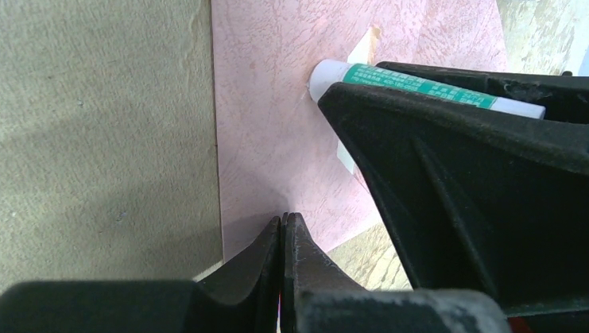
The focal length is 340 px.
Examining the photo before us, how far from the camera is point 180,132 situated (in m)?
0.106

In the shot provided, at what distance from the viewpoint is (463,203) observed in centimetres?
9.1

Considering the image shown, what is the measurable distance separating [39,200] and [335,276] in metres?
0.078

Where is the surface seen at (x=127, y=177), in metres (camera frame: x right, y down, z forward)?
(-0.049, 0.003, 0.101)

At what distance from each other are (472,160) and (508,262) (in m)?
0.028

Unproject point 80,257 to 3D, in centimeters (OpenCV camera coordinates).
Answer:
(-6.3, 2.7, 10.2)

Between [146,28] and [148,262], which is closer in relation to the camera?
[146,28]

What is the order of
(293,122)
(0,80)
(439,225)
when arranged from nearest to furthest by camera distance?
(0,80)
(439,225)
(293,122)

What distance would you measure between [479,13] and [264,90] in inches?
5.93

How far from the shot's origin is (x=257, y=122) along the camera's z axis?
0.406 ft

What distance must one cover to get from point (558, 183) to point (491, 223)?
2.1 cm

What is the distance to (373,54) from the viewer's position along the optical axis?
14.8 cm

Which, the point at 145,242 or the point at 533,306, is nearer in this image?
the point at 533,306

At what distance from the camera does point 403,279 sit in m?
0.292

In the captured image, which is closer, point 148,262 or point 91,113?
point 91,113

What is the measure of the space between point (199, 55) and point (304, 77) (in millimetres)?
43

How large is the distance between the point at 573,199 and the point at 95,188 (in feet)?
0.385

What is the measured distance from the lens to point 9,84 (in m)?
0.076

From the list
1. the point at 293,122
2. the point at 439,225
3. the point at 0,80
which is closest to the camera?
the point at 0,80

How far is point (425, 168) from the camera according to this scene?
96 millimetres

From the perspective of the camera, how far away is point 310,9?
11.9 cm

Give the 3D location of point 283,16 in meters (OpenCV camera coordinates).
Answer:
(-0.004, -0.050, 0.113)

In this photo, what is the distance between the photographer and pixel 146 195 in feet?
0.353
